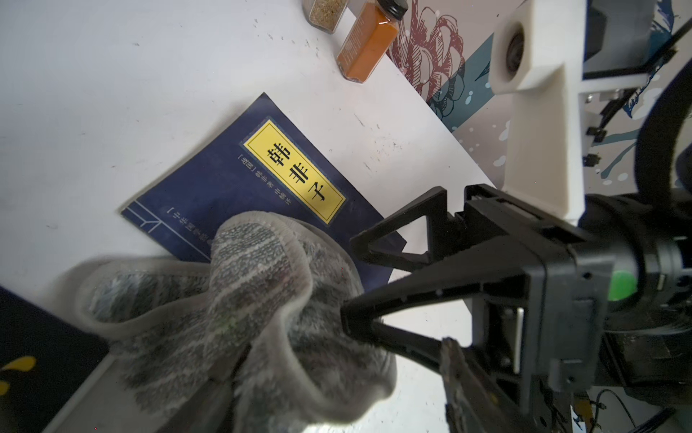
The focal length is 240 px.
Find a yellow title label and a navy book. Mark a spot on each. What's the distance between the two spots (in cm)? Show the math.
Yellow title label: pixel (270, 146), depth ≈ 20.2 cm
Navy book: pixel (260, 169), depth ≈ 19.7 cm
Gap across the image ≈ 1.9 cm
Depth gap = 20.2 − 19.7 = 0.5 cm
Distance = √(gap across the image² + depth gap²) = √(1.9² + 0.5²) = 2.0 cm
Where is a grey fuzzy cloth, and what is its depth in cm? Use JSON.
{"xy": [178, 314], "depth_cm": 13.7}
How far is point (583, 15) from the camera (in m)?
0.086
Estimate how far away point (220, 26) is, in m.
0.265
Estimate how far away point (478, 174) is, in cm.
47.0
